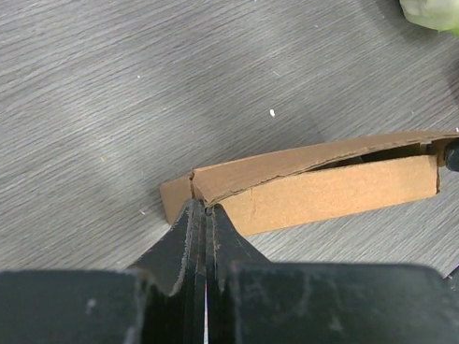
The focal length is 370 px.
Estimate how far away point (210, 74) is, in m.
0.249
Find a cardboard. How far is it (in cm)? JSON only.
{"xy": [302, 185], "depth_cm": 16.0}
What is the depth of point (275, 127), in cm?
26.3
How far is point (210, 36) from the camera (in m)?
0.252
